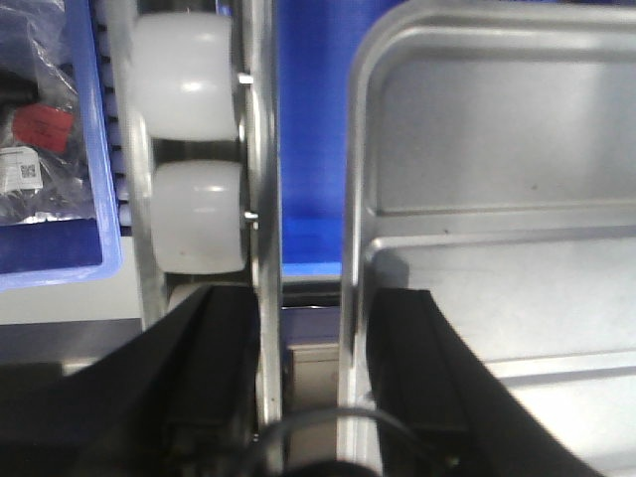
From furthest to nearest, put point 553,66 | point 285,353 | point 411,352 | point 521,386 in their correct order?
point 285,353 → point 521,386 → point 553,66 → point 411,352

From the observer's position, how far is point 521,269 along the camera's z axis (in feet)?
0.425

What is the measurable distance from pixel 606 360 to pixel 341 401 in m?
0.079

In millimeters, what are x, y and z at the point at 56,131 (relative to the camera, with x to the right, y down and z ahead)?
(-286, -97, 565)

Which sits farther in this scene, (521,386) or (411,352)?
(521,386)

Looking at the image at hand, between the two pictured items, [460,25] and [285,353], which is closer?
[460,25]

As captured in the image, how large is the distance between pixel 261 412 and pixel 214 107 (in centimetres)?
8.6

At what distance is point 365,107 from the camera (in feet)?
0.353

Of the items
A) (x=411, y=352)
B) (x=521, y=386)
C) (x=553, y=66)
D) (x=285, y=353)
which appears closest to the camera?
(x=411, y=352)

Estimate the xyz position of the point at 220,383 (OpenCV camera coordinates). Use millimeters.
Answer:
(-15, 29, 86)

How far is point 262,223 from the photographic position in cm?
13.2

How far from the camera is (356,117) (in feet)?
0.354

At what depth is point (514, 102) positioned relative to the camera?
0.115m

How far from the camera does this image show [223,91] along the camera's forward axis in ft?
0.375

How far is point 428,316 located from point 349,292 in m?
0.024

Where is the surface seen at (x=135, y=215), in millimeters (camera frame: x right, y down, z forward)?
(-46, 0, 132)

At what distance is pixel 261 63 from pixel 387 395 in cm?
8.3

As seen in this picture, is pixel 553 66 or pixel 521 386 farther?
pixel 521 386

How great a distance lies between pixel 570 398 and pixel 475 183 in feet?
0.258

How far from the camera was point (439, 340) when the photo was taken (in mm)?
96

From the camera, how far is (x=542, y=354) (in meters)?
0.140

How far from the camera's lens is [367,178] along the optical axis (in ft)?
0.375

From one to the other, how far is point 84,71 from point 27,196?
19.1 centimetres
